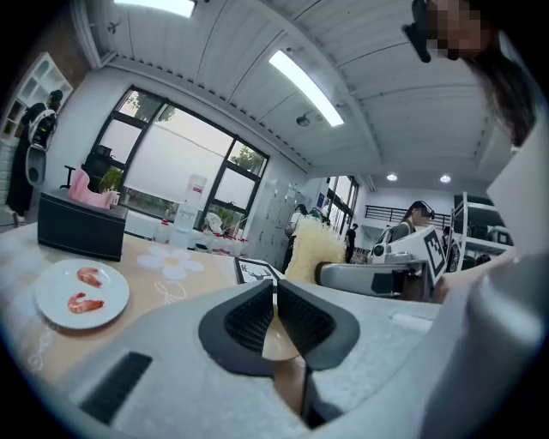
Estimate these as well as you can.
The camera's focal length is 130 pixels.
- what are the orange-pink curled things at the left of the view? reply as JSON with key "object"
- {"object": "shrimp"}
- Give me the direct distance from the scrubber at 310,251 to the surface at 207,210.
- The distance of the scrubber at 310,251 from the surface at 207,210 is about 278 cm.
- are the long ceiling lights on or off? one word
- On
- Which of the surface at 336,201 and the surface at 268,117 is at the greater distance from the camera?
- Out of the surface at 336,201 and the surface at 268,117, the one further from the camera is the surface at 336,201.
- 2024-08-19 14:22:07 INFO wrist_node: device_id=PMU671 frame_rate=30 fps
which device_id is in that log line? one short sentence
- The device_id is PMU671.
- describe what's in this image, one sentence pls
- A fisheye gripper view of a table with a plate of shrimp, a black box and a fluffy pale-yellow object, in a bright room with several people and robot equipment in the background.
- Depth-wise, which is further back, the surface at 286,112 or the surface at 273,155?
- Of the surface at 286,112 and the surface at 273,155, the one with the larger depth is the surface at 273,155.
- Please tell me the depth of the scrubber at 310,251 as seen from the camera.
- Relative to the camera, the scrubber at 310,251 sits at a depth of 13 cm.
